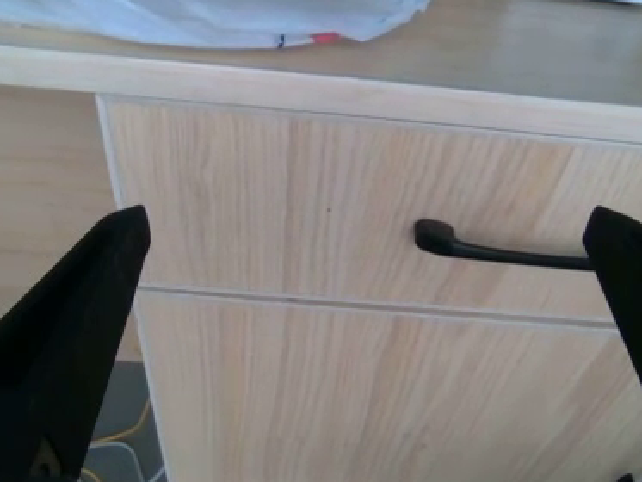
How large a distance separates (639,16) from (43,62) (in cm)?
32.3

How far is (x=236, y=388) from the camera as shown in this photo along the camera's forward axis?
1.355 feet

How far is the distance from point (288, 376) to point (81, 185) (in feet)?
2.024

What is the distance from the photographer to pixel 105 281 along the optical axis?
0.329 feet

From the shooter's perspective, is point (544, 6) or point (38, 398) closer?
point (38, 398)

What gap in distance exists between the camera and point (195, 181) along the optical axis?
30.4cm

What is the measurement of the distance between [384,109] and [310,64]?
1.60 inches

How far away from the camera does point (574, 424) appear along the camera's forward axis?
17.45 inches

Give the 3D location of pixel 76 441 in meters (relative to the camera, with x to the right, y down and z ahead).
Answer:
(-0.040, 0.033, 0.089)

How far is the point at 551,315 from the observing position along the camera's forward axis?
382mm

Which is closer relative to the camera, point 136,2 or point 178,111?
point 136,2

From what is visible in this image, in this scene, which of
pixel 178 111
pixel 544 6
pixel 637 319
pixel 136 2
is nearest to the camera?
pixel 637 319

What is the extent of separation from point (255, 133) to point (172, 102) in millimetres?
42

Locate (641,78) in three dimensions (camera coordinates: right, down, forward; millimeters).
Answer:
(161, -82, 276)

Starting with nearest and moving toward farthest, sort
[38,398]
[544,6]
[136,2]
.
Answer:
[38,398] < [136,2] < [544,6]

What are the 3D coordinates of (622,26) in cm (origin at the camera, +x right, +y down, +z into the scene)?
(16.9, -12.0, 30.8)

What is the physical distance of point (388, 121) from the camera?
0.272m

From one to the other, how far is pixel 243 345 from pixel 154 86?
19.0 cm

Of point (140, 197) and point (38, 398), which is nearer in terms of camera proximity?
point (38, 398)

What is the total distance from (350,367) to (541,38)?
0.245 metres

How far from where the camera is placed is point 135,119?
0.904ft

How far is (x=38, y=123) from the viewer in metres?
0.794

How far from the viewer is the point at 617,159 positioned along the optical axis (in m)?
0.285
